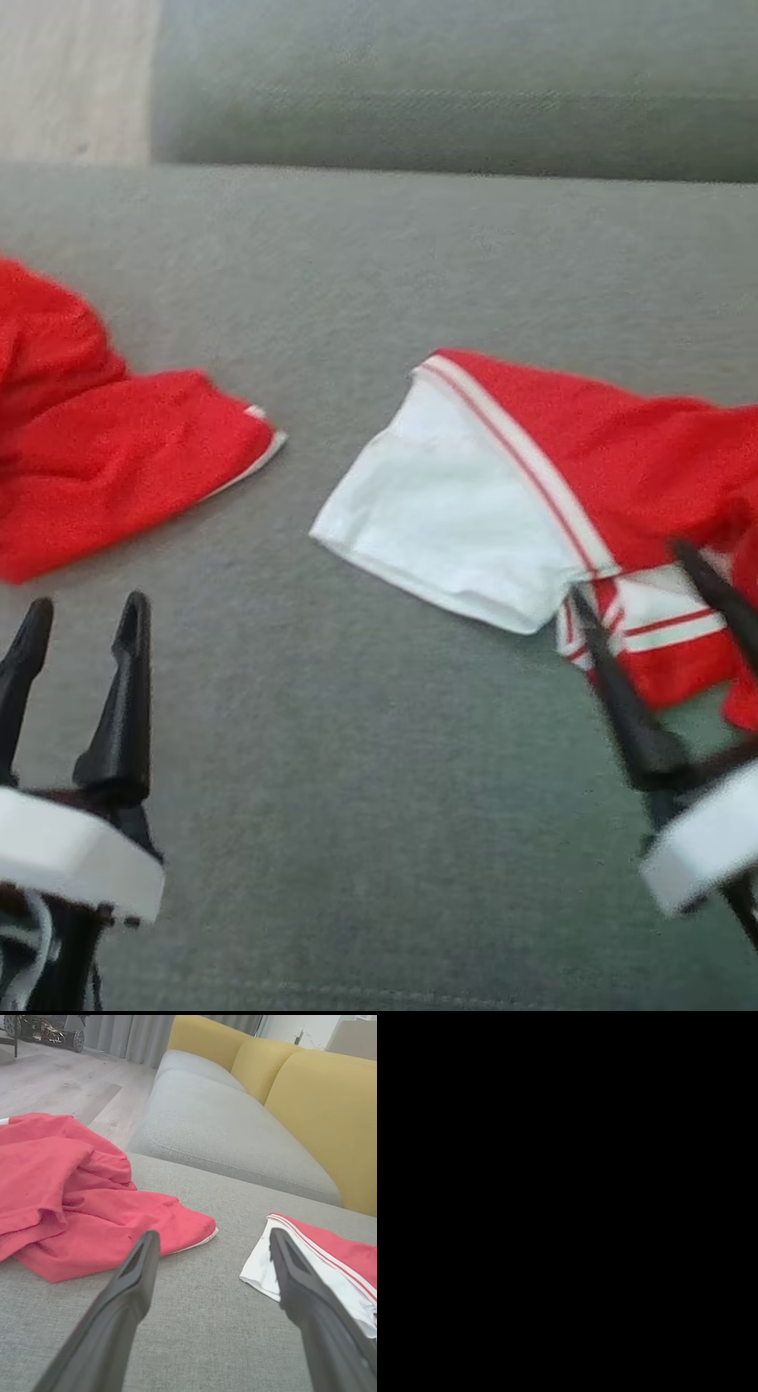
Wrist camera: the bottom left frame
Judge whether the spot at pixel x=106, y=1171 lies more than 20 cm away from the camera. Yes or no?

yes

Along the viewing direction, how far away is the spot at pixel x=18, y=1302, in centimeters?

around 19.2 cm

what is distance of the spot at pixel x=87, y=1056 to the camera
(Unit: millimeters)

around 2940 mm

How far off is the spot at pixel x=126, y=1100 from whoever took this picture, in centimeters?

around 201.0 cm

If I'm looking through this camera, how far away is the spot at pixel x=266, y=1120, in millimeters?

around 1058 mm

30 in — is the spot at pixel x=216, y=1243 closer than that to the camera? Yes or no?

yes

